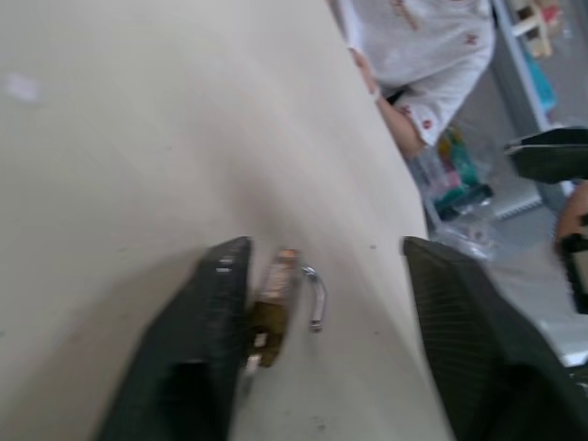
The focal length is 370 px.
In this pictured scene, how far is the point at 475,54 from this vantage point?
831 mm

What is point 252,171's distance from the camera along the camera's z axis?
135mm

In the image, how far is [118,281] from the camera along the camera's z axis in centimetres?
7.3

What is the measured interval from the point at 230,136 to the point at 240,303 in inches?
2.67

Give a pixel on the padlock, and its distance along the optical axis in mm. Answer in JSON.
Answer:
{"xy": [271, 303], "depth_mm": 92}

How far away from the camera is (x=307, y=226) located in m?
0.156

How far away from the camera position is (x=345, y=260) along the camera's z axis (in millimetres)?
178

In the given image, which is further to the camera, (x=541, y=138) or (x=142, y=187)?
(x=541, y=138)

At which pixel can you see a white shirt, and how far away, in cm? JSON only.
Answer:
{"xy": [414, 49], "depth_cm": 83.0}

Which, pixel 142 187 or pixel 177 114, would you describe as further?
pixel 177 114

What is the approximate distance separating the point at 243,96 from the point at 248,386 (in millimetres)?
115

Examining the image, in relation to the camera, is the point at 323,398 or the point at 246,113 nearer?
the point at 323,398

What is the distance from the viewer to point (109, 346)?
0.066 meters

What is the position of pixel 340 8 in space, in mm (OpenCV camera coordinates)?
(101, -463, 807)

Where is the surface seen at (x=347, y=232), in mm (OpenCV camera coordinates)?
(28, 7, 198)

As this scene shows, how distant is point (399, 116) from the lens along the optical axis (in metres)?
0.850

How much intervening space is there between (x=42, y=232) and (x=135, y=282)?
0.063 feet

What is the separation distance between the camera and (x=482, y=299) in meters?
0.068

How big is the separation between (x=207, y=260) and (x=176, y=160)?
3.2cm
